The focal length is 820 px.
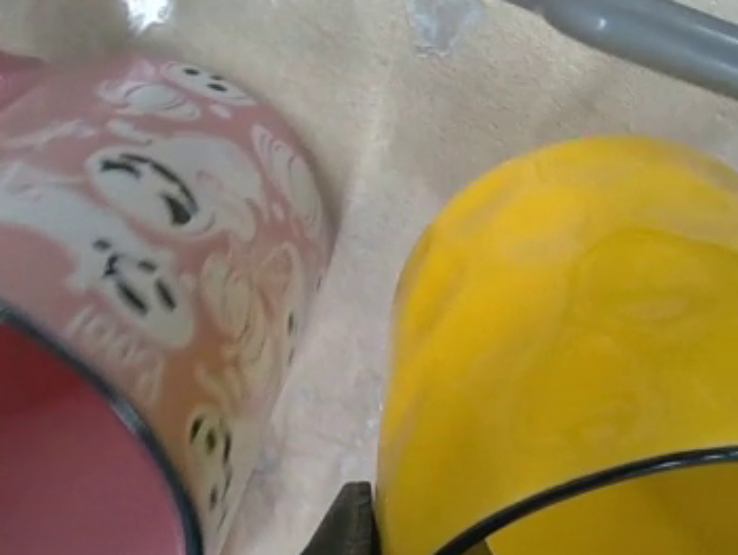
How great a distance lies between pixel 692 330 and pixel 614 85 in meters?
0.112

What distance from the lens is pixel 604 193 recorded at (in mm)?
127

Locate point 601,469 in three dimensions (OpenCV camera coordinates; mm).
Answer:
(25, 21, 86)

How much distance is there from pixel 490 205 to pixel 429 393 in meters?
0.040

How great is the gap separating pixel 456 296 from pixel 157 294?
0.044m

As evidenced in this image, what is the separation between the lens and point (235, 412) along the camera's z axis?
13.4 centimetres

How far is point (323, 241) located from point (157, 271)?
0.086 metres

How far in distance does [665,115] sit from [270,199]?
9.7cm

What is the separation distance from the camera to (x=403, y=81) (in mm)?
203

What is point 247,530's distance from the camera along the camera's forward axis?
275mm

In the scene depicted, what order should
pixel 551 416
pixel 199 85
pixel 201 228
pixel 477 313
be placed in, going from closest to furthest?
pixel 551 416 < pixel 477 313 < pixel 201 228 < pixel 199 85

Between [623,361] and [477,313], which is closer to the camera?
[623,361]

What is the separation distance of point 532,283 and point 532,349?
0.014 m

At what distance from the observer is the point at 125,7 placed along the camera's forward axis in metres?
0.205

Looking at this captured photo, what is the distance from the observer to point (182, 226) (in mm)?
142

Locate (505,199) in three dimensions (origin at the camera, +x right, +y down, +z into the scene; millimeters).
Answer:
(23, -13, 139)

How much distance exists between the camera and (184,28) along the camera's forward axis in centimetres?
20.5

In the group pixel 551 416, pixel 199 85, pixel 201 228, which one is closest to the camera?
pixel 551 416

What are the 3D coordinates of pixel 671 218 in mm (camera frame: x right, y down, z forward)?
(45, -9, 118)

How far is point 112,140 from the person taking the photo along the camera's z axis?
0.150 meters

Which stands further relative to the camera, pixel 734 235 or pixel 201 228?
pixel 201 228

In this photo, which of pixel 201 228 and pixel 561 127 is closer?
pixel 201 228

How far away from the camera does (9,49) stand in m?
0.214
